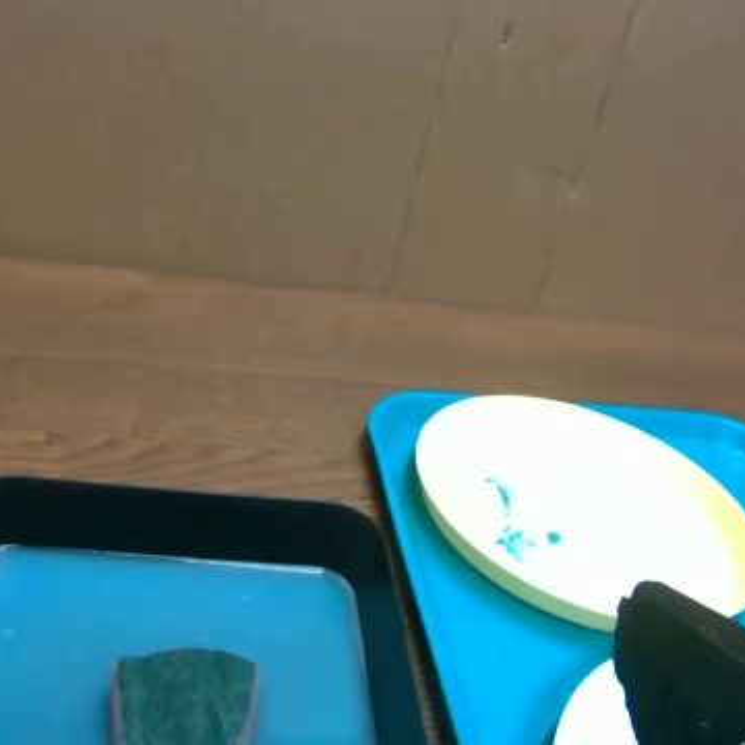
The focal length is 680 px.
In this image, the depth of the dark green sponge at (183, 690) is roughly 23.2 cm.
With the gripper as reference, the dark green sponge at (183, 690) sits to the left.
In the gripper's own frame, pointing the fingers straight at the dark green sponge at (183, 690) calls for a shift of 3.8 cm to the left and 12.8 cm down.
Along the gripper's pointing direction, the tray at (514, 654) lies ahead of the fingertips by 14.0 cm.
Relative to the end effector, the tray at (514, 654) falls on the right.
